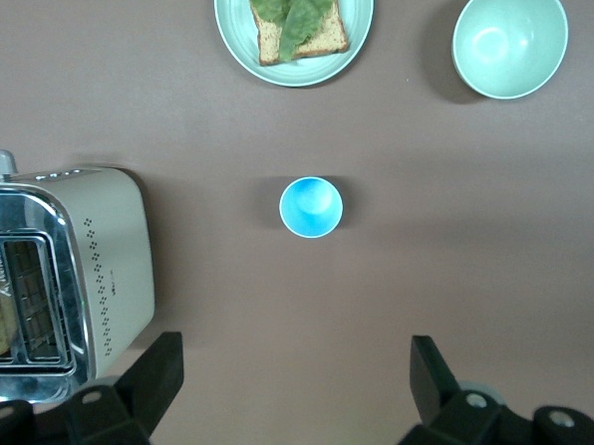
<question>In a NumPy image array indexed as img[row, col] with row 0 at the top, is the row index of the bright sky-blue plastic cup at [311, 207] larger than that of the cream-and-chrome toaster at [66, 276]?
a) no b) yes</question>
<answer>a</answer>
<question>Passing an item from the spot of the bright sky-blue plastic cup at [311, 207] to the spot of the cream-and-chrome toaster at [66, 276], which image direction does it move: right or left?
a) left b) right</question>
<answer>a</answer>
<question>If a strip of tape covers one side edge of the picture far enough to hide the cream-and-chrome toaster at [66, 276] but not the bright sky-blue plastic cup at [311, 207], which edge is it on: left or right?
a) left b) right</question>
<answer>a</answer>
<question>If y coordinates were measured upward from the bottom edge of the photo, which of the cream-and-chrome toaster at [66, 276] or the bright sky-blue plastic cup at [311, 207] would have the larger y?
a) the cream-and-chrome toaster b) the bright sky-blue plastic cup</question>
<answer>b</answer>
